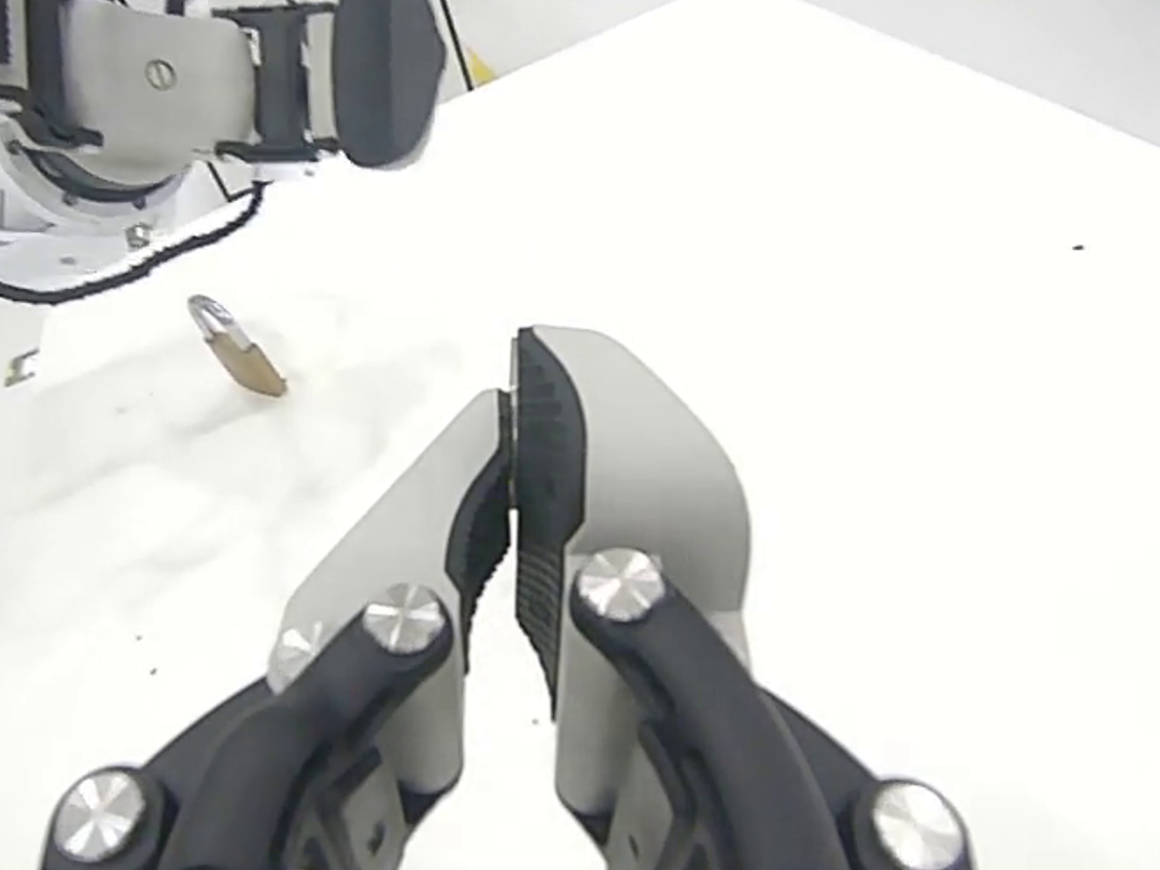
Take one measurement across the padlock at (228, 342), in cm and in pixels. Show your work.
Real size ≈ 6.9 cm
Endpoints: (192, 299), (275, 397)
Apparent size = √((275 - 192)² + (397 - 299)²) = 128 px
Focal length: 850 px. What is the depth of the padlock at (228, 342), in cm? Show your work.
Depth = focal length · real size / apparent size = 850 · 6.9 / 128 = 45.8 cm
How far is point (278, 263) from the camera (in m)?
0.563
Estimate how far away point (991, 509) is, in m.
0.275
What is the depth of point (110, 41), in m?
0.244
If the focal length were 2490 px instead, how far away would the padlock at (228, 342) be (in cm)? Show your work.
Depth = focal length · real size / apparent size = 2490 · 6.9 / 128 = 134.2 cm
